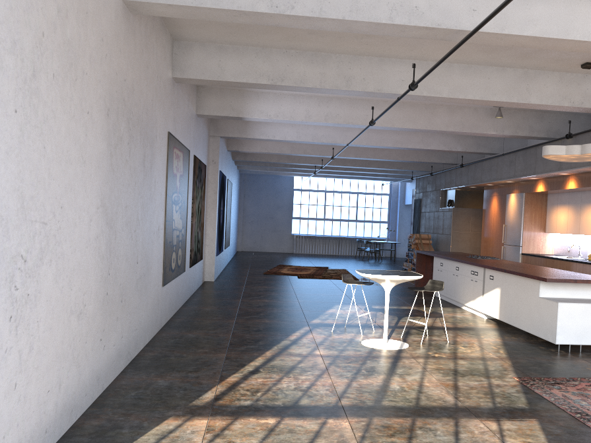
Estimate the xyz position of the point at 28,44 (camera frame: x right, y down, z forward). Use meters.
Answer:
(-1.47, -0.98, 3.38)

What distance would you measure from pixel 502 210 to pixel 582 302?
716 cm

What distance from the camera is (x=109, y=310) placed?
5343 mm

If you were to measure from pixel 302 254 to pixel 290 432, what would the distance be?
22.2 metres

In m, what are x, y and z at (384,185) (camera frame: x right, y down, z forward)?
(4.24, -1.72, 27.64)

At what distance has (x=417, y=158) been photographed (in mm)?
17256

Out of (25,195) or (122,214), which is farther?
(122,214)

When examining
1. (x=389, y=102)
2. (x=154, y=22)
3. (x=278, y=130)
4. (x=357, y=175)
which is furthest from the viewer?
(x=357, y=175)

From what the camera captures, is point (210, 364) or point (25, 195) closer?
point (25, 195)

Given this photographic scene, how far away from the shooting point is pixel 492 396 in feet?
17.6

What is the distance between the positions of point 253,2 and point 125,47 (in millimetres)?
1259

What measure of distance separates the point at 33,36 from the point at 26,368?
1898 mm

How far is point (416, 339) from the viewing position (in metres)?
8.00

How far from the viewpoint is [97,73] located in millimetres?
4705

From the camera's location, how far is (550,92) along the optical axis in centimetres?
856

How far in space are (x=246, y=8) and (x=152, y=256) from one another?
327cm

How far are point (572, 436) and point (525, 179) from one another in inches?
372

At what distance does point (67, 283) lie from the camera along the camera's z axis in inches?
163

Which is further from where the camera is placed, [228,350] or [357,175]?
[357,175]

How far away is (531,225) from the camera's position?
13238 millimetres

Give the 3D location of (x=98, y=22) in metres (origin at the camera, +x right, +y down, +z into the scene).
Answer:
(-1.52, -1.53, 4.68)

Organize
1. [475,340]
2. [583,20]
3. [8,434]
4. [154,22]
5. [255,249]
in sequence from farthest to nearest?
1. [255,249]
2. [475,340]
3. [154,22]
4. [583,20]
5. [8,434]

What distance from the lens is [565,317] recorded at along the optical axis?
7417mm
